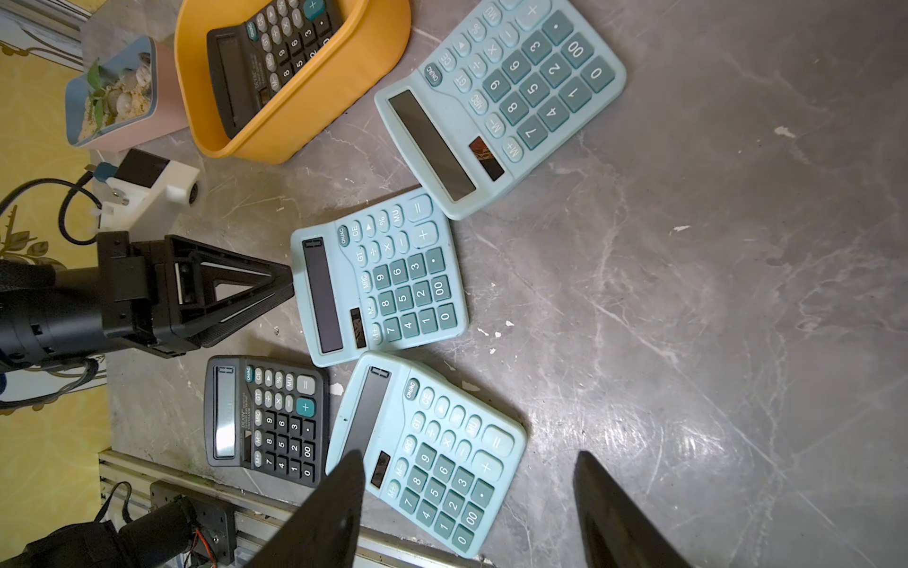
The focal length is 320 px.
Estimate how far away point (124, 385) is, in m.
0.545
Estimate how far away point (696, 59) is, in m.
0.202
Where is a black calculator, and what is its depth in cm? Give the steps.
Location: (266, 397)
Endpoints: (258, 470), (274, 359)
Size in the image = sqrt((274 - 258)**2 + (470 - 359)**2) = 112 px
Physical size ~ 12.0 cm
Distance from the camera = focal length * physical size / size in the image = 320 * 12.0 / 112 = 34.3 cm
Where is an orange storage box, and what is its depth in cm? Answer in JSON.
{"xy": [364, 50], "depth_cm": 26.2}
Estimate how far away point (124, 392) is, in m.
0.543
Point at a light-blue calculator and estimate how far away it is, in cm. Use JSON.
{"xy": [525, 72], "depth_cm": 22.8}
